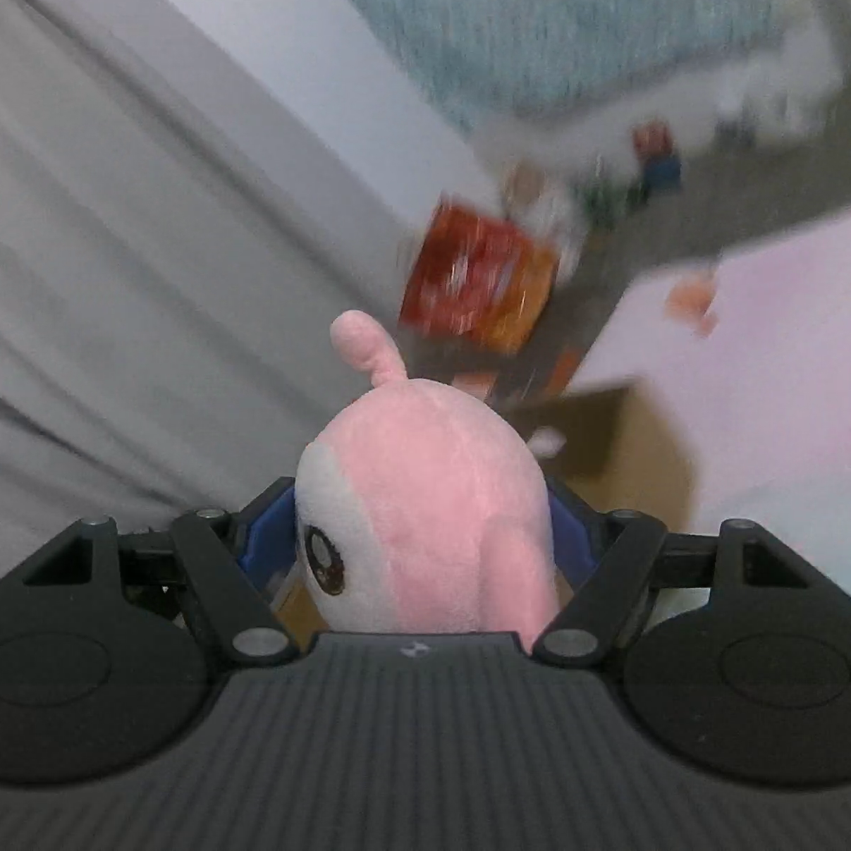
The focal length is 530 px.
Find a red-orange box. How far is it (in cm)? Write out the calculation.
Pixel: (479, 280)
Opposite edges: (416, 259), (544, 307)
Size in pixels = √((544 - 416)² + (307 - 259)²) = 137 px
Physical size ≈ 39.9 cm
Depth = focal length · physical size / size in pixels = 530 · 39.9 / 137 = 154.4 cm
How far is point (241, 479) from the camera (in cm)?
137.0
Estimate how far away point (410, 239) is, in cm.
156.9
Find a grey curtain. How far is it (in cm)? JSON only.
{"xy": [20, 286], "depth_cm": 102.0}
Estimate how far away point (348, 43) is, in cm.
147.1
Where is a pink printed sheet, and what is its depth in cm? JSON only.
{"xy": [832, 357], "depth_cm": 34.2}
